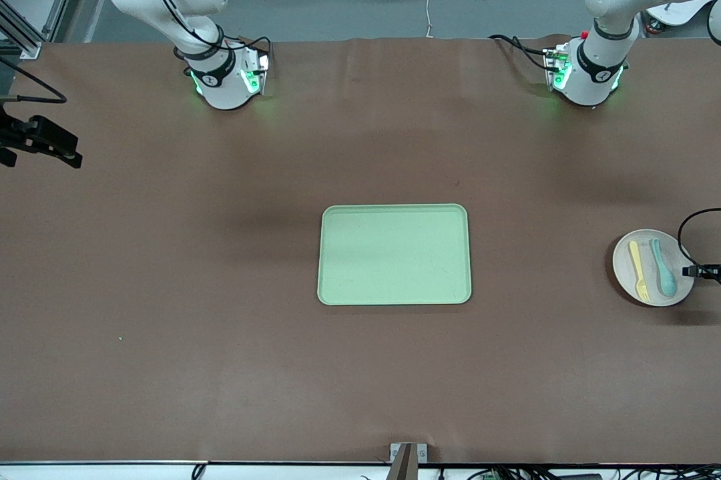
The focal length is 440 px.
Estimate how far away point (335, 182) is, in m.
1.21
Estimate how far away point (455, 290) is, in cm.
109.9
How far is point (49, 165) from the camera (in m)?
1.25
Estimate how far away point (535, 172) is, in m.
1.22
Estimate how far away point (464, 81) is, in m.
1.32
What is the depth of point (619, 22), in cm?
99.9
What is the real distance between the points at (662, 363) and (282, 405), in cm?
88.8
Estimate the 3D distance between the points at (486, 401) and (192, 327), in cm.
72.6
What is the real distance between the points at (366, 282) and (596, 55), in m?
0.83
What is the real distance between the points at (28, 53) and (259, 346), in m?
1.23
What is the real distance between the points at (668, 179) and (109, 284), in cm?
150.1
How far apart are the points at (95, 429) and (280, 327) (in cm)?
45.9
